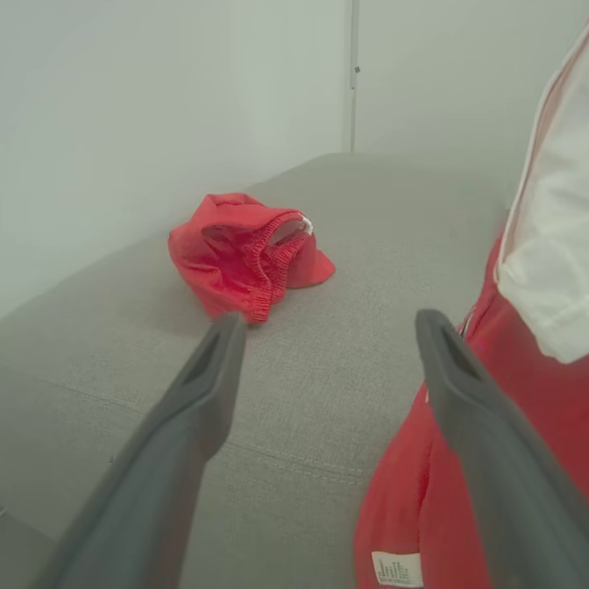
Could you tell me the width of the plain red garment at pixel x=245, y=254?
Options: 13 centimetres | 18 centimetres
13 centimetres
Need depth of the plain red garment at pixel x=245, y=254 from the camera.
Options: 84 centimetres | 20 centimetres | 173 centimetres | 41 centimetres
41 centimetres
